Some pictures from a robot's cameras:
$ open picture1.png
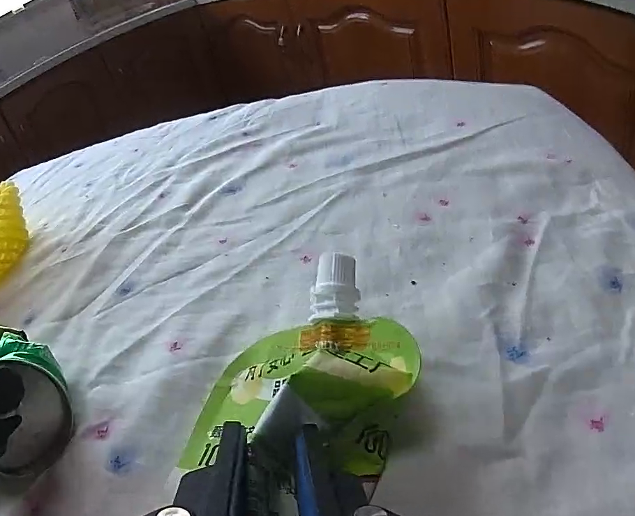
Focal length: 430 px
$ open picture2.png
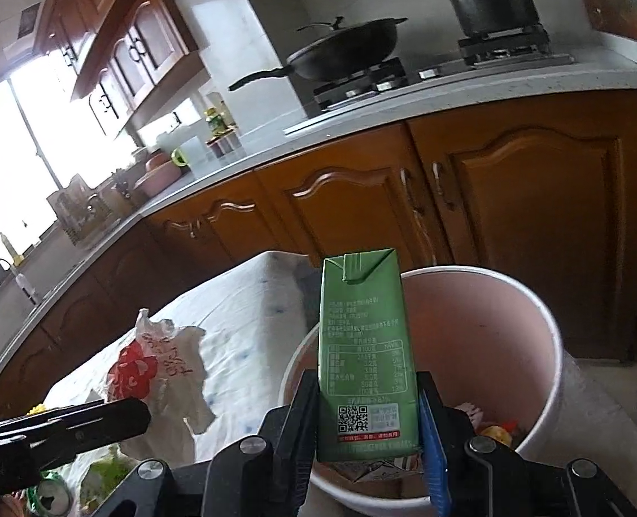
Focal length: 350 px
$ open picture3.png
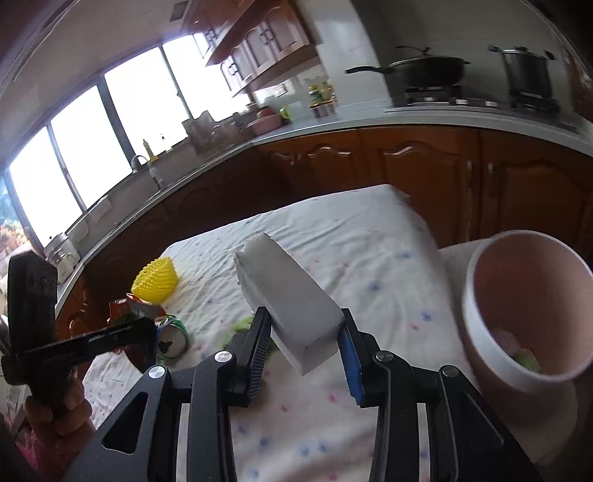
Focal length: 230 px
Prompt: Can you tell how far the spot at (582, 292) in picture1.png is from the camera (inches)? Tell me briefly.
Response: About 6.6in from the camera.

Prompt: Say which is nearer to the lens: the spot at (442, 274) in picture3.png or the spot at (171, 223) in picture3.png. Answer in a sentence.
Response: The spot at (442, 274) in picture3.png is nearer.

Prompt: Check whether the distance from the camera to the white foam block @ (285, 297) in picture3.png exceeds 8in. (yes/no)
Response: No

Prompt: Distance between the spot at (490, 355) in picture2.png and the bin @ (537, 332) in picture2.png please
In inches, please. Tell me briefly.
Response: Straight line: 3.6in.

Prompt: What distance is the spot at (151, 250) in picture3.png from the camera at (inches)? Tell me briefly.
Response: Close to 46.7in.

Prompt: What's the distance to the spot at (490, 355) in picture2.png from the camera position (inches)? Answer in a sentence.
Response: I'd estimate 11.3in.

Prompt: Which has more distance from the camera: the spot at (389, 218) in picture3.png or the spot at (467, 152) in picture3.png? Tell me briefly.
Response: Looks like the spot at (467, 152) in picture3.png.

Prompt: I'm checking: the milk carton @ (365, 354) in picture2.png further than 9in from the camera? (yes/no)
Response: No

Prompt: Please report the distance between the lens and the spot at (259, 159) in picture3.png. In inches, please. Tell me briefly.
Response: Somewhere near 56.8in.

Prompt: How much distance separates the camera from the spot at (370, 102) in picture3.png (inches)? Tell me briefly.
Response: Close to 34.9in.

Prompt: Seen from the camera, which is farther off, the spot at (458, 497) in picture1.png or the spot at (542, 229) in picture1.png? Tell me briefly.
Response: The spot at (542, 229) in picture1.png, by depth.

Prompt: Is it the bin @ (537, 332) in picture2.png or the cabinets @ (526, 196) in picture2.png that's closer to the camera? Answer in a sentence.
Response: That would be the bin.

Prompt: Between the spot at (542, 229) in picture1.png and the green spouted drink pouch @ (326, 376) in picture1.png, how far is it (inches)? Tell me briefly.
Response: About 5.9in apart.

